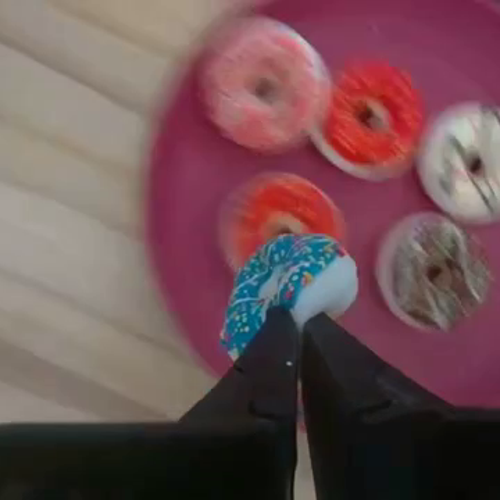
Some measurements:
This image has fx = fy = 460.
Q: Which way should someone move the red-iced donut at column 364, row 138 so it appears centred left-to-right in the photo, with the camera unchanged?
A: left
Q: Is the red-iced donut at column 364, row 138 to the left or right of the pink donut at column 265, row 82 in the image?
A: right
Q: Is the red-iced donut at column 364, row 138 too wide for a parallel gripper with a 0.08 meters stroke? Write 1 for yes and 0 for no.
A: 0
